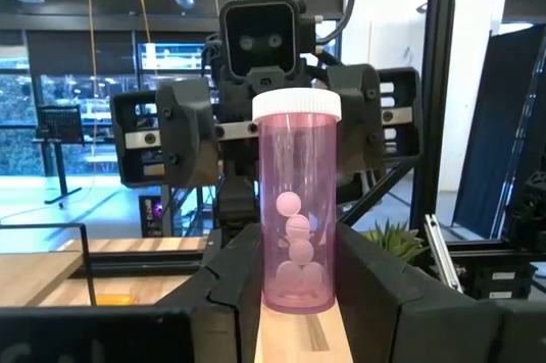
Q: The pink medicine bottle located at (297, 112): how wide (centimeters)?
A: 2.1 cm
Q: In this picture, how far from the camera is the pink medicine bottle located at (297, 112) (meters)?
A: 0.085 m
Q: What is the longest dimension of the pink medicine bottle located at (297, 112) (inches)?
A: 2.4 in
